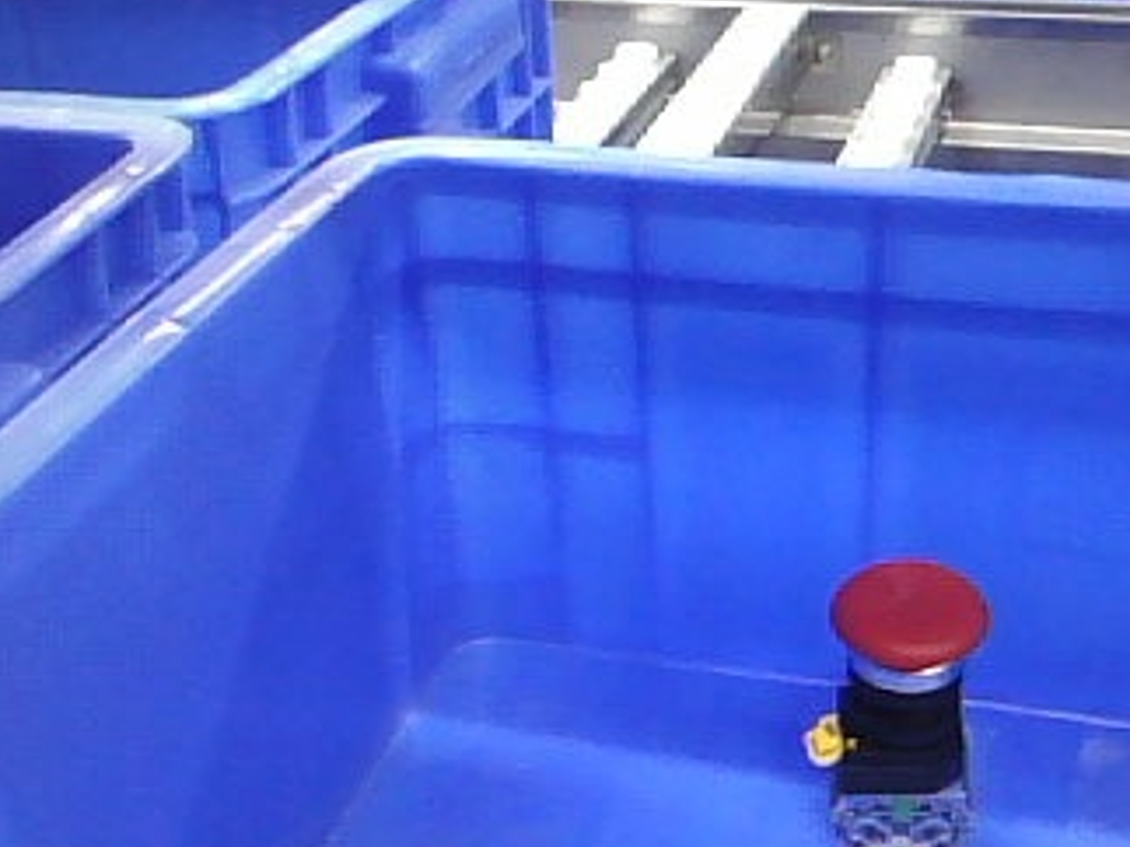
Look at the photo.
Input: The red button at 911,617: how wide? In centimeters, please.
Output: 3.7 centimeters
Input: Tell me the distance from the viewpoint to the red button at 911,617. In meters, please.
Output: 0.404 meters
